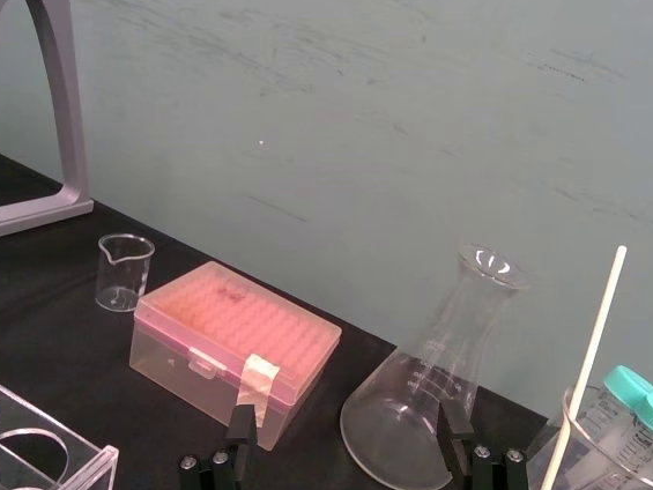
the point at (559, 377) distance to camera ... 65.7 centimeters
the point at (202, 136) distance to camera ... 71.9 centimeters
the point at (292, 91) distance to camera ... 65.3 centimeters
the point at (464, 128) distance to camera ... 59.8 centimeters
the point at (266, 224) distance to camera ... 73.2 centimeters
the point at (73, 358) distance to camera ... 29.0 centimeters
